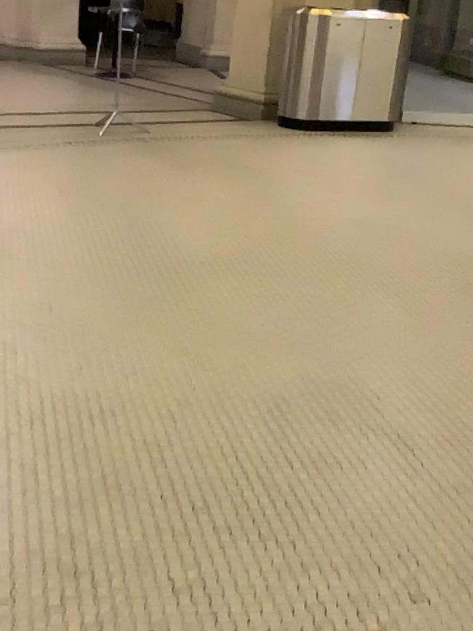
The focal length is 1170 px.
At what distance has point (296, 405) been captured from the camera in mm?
4085

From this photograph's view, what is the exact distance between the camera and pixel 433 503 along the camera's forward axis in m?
3.43

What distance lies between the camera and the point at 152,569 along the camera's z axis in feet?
9.52

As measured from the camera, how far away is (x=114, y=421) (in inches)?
149

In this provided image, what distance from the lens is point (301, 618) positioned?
9.00ft

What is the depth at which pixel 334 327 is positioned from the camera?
4.93 metres

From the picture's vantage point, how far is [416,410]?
414 cm

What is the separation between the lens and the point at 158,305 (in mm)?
4981

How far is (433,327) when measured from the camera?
16.6 feet
